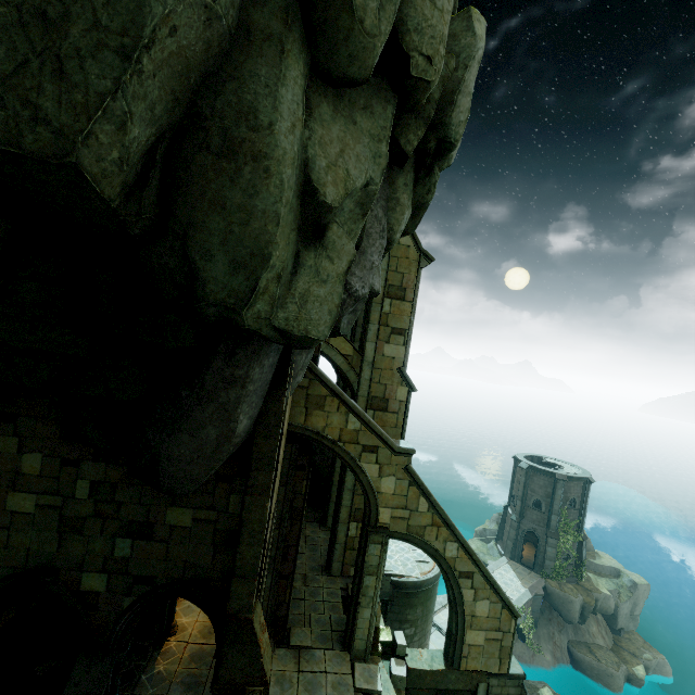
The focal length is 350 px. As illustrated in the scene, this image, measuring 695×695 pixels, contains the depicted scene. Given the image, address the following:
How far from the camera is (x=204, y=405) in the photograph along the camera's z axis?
22.1 feet

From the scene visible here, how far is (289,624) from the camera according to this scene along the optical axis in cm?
1316

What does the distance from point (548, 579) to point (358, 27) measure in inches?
1649

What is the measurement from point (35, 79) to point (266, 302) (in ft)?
11.8

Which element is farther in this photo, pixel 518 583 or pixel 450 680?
pixel 518 583

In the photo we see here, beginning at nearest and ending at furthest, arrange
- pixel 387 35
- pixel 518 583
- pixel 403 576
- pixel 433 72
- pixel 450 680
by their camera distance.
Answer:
pixel 387 35 → pixel 433 72 → pixel 450 680 → pixel 403 576 → pixel 518 583

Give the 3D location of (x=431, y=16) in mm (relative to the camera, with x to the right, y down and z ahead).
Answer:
(1552, -6096, 6406)

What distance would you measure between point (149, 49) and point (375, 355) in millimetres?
13562

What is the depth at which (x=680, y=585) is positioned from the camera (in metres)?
57.0

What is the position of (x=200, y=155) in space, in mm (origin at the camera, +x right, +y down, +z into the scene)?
(-2144, -2792, 5062)

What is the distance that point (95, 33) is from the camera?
11.9 ft

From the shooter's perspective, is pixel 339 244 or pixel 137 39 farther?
pixel 339 244

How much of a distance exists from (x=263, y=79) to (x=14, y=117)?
3.06 metres

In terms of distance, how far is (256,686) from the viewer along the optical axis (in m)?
7.80

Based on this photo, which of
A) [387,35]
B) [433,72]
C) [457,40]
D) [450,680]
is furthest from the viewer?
[450,680]

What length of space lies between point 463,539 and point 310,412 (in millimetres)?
7247

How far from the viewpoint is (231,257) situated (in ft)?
18.7

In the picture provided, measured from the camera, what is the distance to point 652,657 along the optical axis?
3005 cm

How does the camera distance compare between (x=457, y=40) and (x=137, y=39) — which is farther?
(x=457, y=40)

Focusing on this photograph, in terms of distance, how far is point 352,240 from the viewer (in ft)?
24.5

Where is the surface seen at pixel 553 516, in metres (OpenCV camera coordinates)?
(19.71, 16.17, 33.28)

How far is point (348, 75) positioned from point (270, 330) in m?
4.58

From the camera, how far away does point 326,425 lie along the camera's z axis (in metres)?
12.0
